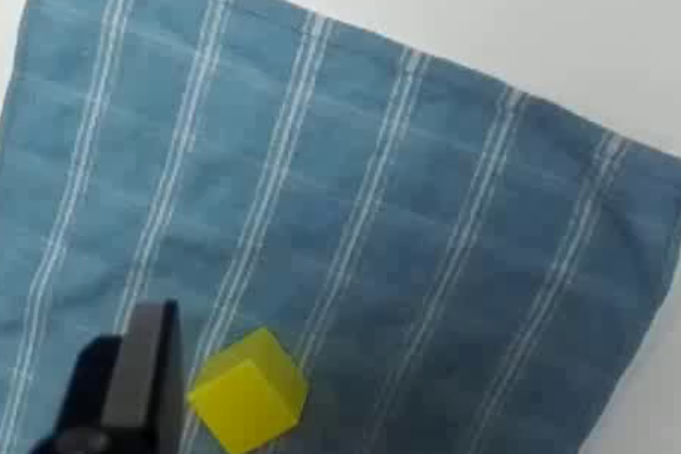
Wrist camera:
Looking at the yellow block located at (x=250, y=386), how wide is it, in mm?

63 millimetres

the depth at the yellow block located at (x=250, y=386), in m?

0.597 metres

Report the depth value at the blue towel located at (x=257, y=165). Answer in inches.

23.7 inches

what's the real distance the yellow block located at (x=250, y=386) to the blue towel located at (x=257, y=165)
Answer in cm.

13.0 centimetres

